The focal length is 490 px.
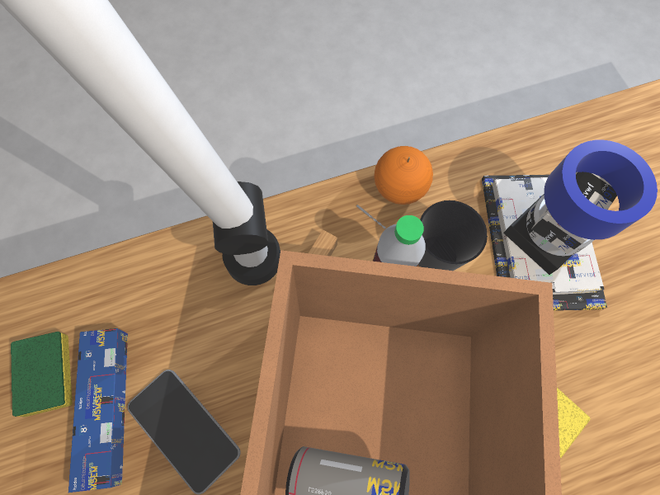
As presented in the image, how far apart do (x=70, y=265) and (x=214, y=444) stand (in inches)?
12.70

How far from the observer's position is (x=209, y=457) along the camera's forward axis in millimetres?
598

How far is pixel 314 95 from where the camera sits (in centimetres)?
164.6

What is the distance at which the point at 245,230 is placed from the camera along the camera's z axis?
53.0cm

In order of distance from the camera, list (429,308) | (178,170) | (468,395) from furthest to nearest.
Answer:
1. (468,395)
2. (429,308)
3. (178,170)

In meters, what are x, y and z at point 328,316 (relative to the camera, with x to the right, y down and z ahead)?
(-0.002, 0.091, 0.649)

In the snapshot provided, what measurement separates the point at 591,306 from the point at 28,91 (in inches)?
69.50

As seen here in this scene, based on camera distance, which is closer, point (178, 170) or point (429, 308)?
point (178, 170)

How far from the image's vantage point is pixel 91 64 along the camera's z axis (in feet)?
0.941

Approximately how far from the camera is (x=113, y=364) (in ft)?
1.986

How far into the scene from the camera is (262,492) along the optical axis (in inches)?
17.36

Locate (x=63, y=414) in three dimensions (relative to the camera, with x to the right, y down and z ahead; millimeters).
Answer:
(-336, 211, 619)

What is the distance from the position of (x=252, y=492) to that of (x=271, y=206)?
422 mm

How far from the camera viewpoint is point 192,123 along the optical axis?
1.280 ft

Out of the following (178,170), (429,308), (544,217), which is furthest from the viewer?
(544,217)

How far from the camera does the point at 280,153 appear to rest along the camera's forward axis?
1563 mm

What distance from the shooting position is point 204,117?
1.604 m

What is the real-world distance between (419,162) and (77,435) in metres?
0.547

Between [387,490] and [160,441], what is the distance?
29.1 cm

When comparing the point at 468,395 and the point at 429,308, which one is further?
the point at 468,395

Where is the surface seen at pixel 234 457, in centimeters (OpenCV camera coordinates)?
(-11.6, 25.7, 59.8)

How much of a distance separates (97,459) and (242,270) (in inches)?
10.91
